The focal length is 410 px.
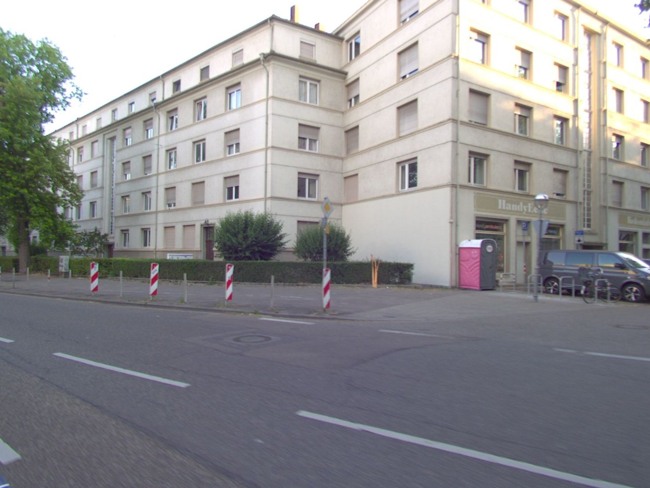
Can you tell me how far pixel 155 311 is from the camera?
35.9ft

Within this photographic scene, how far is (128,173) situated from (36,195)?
394 inches

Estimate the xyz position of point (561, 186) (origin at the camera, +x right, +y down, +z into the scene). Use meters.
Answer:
(13.73, -3.30, 25.22)

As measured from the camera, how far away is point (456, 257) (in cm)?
2009

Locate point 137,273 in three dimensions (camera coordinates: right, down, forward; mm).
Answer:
(-9818, 1515, 21085)

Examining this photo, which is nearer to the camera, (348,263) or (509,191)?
(348,263)

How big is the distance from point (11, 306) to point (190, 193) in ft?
61.4

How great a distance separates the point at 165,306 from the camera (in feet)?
38.7

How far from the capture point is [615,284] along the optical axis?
15.3m

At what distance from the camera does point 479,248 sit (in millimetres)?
19271

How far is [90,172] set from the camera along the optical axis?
40792 millimetres

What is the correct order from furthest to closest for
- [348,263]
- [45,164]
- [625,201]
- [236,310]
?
1. [625,201]
2. [45,164]
3. [348,263]
4. [236,310]

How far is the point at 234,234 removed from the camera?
802 inches

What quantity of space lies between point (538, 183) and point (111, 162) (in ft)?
119

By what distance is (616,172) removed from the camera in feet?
92.9

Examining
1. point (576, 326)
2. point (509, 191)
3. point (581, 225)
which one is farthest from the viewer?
point (581, 225)

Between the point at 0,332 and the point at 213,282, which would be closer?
the point at 0,332

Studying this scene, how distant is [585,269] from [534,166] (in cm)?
1001

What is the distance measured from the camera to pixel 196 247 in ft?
96.1

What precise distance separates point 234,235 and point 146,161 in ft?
61.2

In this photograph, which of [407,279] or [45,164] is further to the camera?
[45,164]

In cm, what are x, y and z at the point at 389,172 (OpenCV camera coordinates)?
(362, -390, 2366)

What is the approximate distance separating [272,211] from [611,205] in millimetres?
21647
